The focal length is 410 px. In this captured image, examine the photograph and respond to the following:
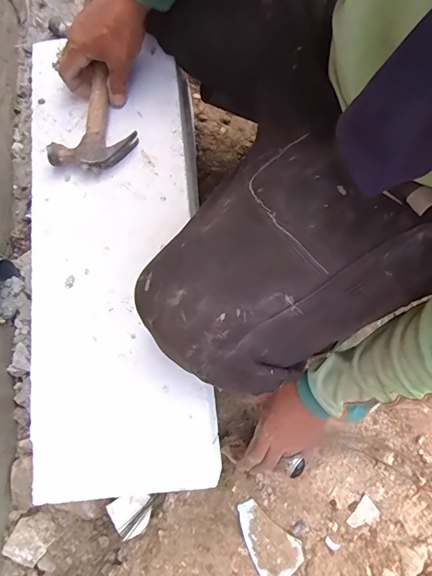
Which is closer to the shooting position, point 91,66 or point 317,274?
point 317,274

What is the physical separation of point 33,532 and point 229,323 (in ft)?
1.634

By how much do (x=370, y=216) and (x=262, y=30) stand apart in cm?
27.0

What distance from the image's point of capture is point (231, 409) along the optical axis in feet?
2.129

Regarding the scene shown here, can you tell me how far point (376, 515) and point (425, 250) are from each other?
0.450 meters

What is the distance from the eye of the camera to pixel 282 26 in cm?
45.0

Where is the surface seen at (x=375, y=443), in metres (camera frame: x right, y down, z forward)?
(0.252, 0.245, 0.643)

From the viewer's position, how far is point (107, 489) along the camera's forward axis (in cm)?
43.4

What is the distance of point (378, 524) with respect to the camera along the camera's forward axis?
0.617 m

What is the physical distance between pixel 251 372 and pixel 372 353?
0.533 ft

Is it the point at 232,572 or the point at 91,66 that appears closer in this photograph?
the point at 91,66

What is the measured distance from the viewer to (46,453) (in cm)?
44.3

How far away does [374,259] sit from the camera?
354 millimetres

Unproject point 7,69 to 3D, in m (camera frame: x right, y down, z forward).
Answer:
(-0.384, -0.402, 0.751)

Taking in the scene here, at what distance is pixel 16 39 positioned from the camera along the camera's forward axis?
0.789 metres

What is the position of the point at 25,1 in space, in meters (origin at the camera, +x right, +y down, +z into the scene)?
(-0.386, -0.579, 0.826)

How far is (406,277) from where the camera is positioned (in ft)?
1.230

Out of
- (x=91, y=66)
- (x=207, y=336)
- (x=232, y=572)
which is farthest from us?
(x=232, y=572)

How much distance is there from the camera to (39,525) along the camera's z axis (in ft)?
1.955

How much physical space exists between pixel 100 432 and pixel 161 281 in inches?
8.22

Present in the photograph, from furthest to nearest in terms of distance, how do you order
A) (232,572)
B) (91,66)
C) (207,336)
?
(232,572) → (91,66) → (207,336)

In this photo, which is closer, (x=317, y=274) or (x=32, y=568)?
(x=317, y=274)

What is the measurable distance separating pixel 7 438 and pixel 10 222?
14.37 inches
